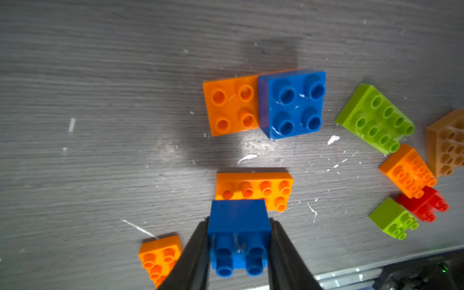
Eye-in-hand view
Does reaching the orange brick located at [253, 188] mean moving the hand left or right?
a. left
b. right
b. right

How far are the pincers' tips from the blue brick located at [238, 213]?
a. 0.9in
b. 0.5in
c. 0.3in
a. 0.9in

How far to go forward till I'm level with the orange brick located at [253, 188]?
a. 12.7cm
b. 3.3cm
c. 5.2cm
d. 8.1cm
b. 3.3cm

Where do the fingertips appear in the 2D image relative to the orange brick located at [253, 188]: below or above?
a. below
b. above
a. below

